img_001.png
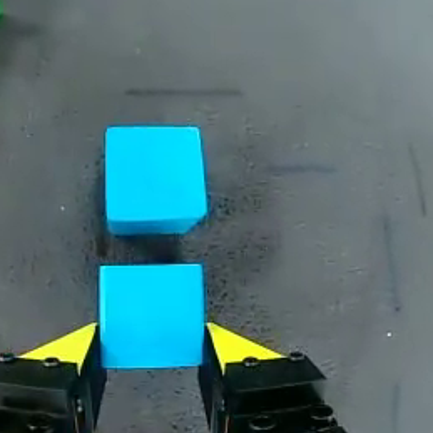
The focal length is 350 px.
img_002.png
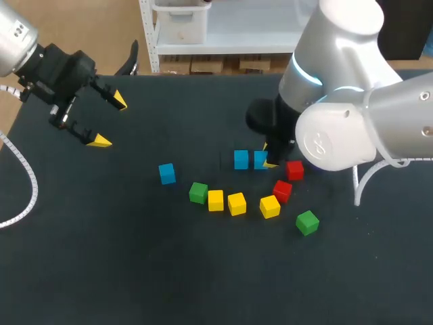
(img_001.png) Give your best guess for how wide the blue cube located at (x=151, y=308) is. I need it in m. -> Approx. 0.030 m
